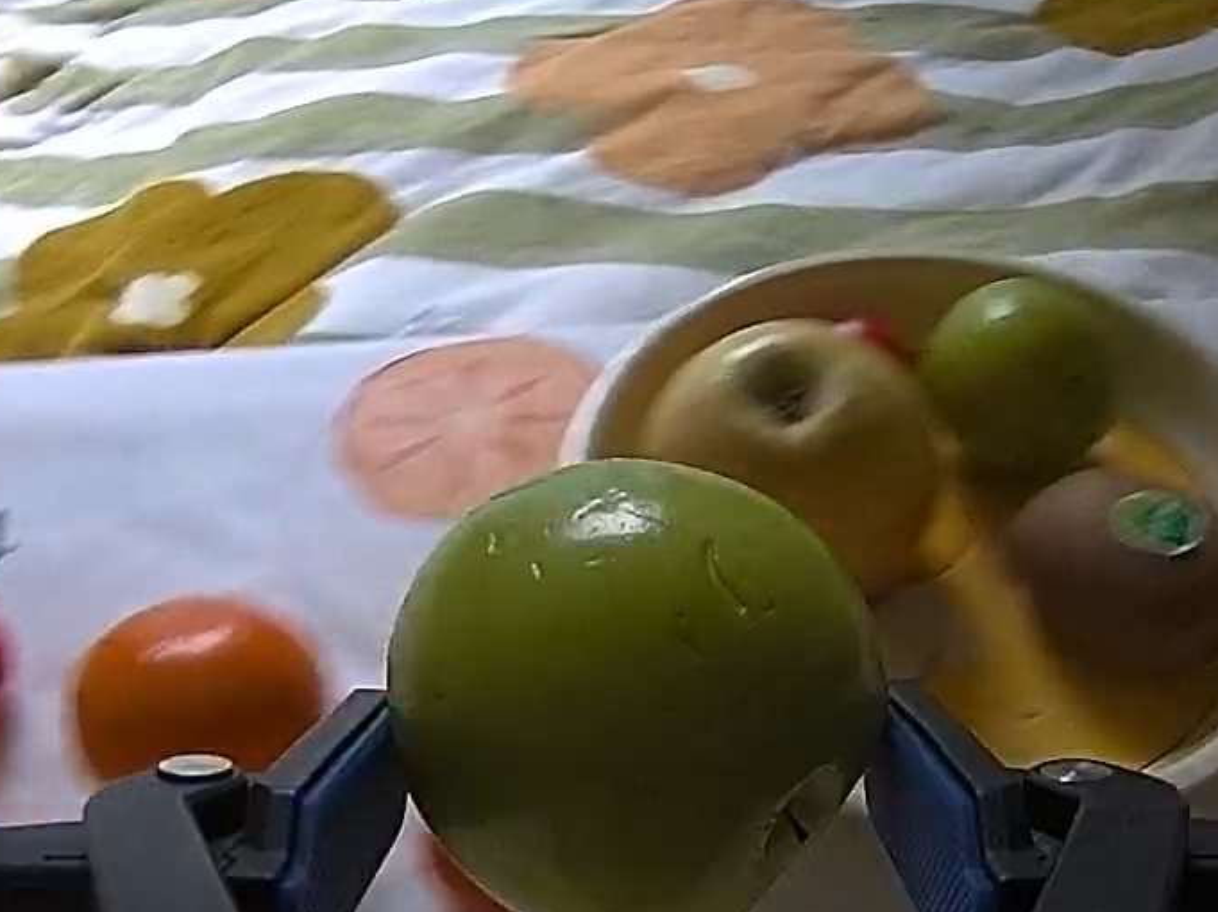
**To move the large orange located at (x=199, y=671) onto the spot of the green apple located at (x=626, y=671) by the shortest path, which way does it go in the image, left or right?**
Right.

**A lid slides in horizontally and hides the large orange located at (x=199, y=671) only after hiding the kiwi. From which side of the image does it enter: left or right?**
Right.

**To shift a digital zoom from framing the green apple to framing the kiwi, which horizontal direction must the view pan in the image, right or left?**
Right.

